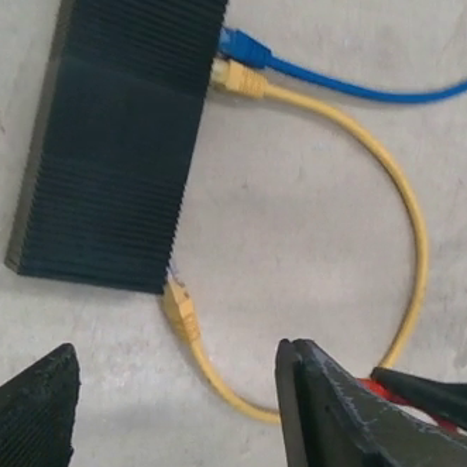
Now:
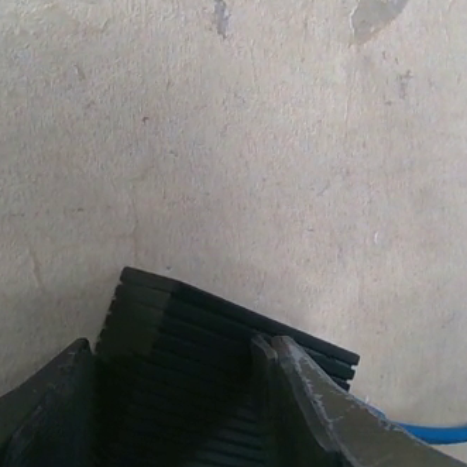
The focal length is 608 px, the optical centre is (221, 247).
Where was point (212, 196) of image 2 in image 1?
out of view
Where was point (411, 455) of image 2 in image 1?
on the gripper
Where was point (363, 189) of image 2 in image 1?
[342, 8]
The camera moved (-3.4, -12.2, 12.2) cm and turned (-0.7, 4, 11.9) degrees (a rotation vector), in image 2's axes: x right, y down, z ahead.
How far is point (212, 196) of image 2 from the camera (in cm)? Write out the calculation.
Match in image 1: out of view, so can't triangulate
Depth ~ 17.4 cm
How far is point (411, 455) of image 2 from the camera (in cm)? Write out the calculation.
Match in image 1: it moves with the camera, so can't triangulate
Depth ~ 8.0 cm
